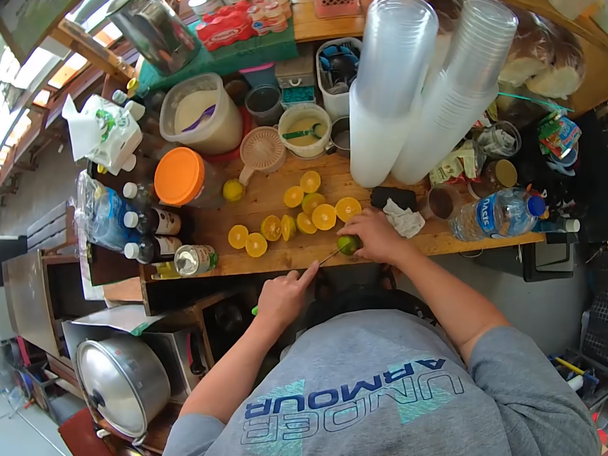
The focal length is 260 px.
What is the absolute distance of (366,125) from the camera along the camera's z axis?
33.8 cm

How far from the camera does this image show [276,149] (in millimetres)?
610

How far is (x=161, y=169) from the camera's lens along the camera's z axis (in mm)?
521

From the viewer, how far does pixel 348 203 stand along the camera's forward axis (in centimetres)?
60.1

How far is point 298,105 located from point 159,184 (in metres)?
0.359

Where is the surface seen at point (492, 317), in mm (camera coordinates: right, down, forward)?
(293, 137, 317)

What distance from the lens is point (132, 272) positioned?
604 millimetres

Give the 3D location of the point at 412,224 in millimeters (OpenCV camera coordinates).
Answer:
(246, -10, 565)

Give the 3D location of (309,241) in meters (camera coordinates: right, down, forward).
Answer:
(0.014, 0.032, 0.632)

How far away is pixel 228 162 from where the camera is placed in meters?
0.687

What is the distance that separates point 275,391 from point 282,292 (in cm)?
20.8

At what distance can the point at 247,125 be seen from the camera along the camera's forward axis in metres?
0.662

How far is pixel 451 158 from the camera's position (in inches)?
19.28

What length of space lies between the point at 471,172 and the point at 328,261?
0.397 metres

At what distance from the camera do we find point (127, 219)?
0.458 metres

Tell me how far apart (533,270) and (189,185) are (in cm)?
120.6

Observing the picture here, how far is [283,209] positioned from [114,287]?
79.8 cm

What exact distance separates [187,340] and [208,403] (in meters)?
0.459
